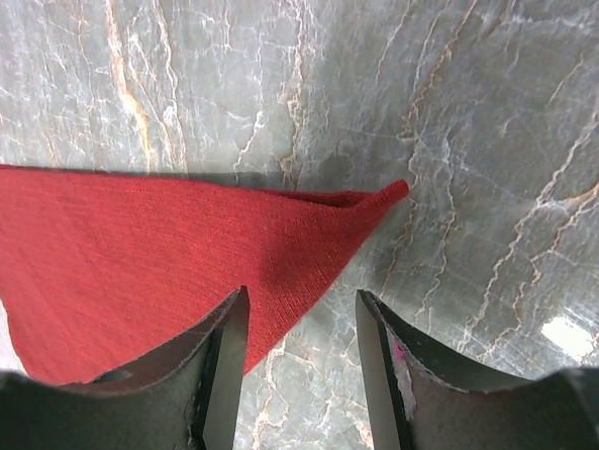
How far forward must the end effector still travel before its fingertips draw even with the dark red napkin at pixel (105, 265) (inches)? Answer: 3.5 in.
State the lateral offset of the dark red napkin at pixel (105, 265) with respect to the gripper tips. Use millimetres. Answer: 139 mm left.
